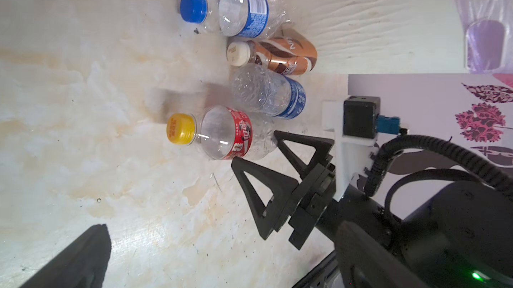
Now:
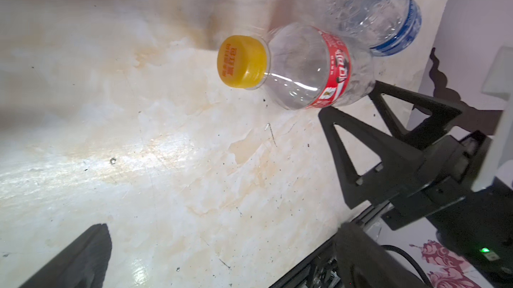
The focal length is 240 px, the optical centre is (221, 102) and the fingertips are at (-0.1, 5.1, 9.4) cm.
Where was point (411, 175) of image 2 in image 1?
[289, 198]
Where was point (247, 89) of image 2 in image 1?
[185, 145]
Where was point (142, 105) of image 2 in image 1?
[120, 161]
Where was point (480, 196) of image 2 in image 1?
[342, 204]
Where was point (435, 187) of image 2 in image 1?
[310, 204]
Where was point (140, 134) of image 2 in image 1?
[118, 181]
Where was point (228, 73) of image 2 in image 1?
[172, 135]
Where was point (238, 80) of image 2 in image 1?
[177, 139]
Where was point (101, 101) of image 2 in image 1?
[94, 159]
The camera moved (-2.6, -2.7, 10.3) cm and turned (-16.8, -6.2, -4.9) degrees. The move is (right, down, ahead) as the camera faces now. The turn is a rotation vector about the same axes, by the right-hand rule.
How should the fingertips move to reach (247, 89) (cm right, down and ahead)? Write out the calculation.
Match in image 1: (185, 145)
Lens distortion: small
Without the rotation = (185, 145) rotated by (16.8, 6.2, 4.9) degrees = (211, 72)
Parallax in x = 211 - 247 = -36 px
Pixels from centre = 211 - 221 = -10 px
Depth = (focal length × move right - pixels from centre × move ahead) / parallax = (240 × (-2.6) - (-10) × 10.3) / (-36) = (-624 - (-103)) / (-36) = -521 / (-36) = 14.5 cm
Right of the camera = (x - centre x) × depth / focal length = (247 - 221) × 14.5 / 240 = 1.6 cm
Down from the camera = (y - centre y) × depth / focal length = (89 - 102) × 14.5 / 240 = -0.8 cm
From the fingertips = (right, down, depth) - fingertips = (1.6, -0.8, 14.5) - (-0.1, 5.1, 9.4) = (1.7, -5.9, 5.1) cm
Between the fingers? no
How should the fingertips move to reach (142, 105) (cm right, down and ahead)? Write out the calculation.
Match in image 1: (120, 161)
Lens distortion: small, but non-square pixels can throw off triangulation
Depth ≈ 15.1 cm
Right of the camera = (x - centre x) × depth / focal length = (142 - 221) × 15.1 / 240 = -5.0 cm
Down from the camera = (y - centre y) × depth / focal length = (105 - 102) × 15.1 / 240 = 0.2 cm
From the fingertips = (right, down, depth) - fingertips = (-5.0, 0.2, 15.1) - (-0.1, 5.1, 9.4) = (-4.9, -4.9, 5.7) cm
Between the fingers? no
